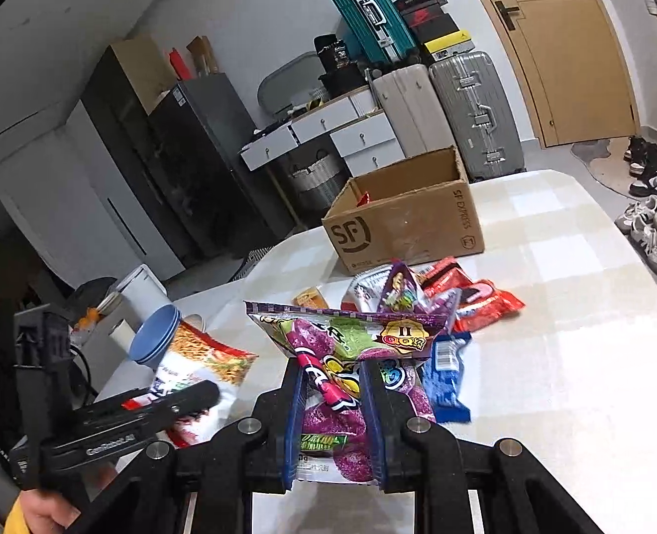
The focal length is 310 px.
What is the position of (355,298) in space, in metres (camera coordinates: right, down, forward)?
(0.030, 0.036, 0.347)

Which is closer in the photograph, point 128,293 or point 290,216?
point 128,293

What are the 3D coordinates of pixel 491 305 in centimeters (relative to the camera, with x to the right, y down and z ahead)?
(16.2, 3.6, 27.3)

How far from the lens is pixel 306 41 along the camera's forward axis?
1.866 meters

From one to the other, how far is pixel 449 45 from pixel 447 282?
1716 mm

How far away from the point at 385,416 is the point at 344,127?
6.217 ft

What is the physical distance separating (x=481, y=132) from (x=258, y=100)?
1.757m

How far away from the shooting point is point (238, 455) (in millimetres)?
64

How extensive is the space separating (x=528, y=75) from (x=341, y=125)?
4.617 feet

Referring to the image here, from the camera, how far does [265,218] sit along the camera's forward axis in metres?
2.353

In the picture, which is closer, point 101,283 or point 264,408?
point 264,408

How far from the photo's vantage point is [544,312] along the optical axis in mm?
255

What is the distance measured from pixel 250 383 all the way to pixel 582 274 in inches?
17.40

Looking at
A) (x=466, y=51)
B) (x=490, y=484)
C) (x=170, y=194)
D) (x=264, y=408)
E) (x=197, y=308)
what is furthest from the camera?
(x=170, y=194)

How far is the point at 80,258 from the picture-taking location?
9.085 ft

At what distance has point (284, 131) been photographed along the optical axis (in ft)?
6.142

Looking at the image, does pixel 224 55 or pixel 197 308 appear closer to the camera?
pixel 197 308

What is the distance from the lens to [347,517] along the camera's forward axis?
181 millimetres

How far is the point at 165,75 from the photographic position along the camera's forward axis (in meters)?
2.209

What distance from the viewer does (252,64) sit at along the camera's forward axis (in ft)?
6.868

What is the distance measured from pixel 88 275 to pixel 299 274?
11.789 feet

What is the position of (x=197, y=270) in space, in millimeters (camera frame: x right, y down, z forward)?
(-1389, 24, 3047)

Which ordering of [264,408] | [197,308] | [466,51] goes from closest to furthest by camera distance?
[264,408], [197,308], [466,51]
